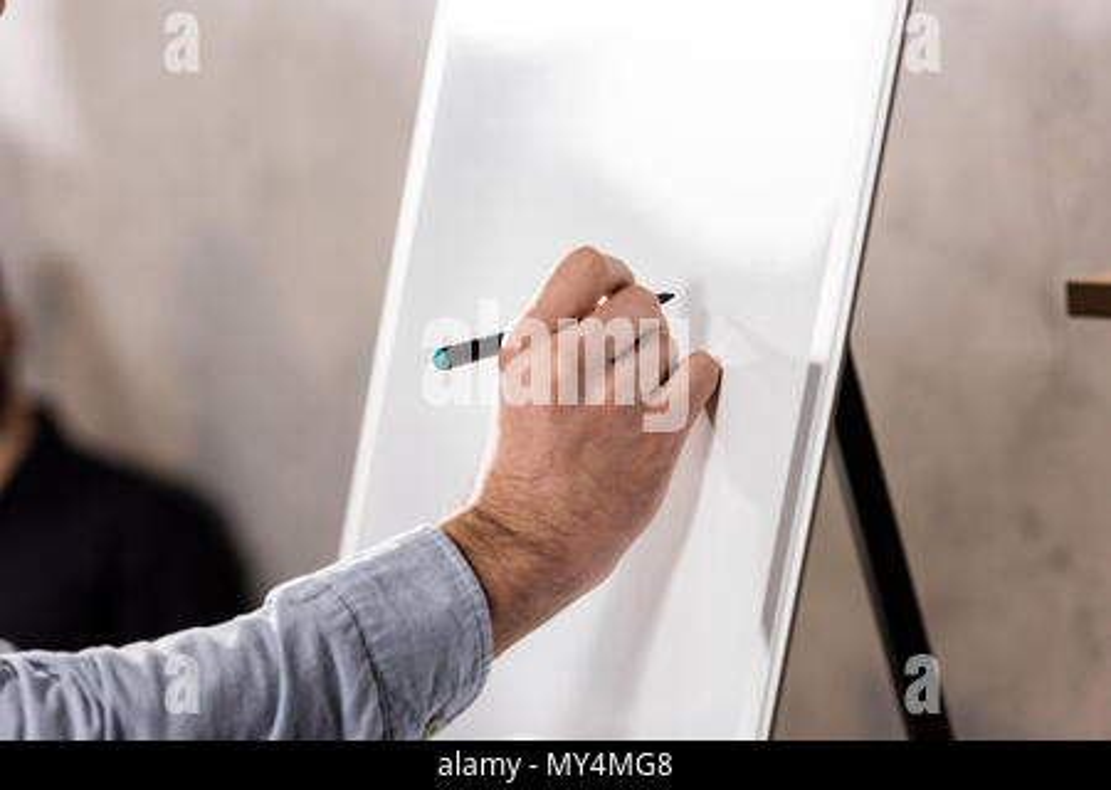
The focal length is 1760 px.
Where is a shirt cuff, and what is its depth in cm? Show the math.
Location: (418, 628)
Edge pixels: (401, 536), (438, 729)
Size in the image = √((438 − 401)² + (729 − 536)²) = 197 px
True size ≈ 10.5 cm
Depth = focal length × true size ÷ size in the image = 1760 × 10.5 ÷ 197 = 93.8 cm
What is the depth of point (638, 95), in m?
1.057
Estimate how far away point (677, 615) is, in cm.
103.4
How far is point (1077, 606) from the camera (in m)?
1.369
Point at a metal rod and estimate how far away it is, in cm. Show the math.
Location: (885, 554)
Edge pixels: (850, 351), (924, 736)
Size in the image = √((924 − 850)² + (736 − 351)²) = 392 px
True size ≈ 23.8 cm
Depth = focal length × true size ÷ size in the image = 1760 × 23.8 ÷ 392 = 106.9 cm
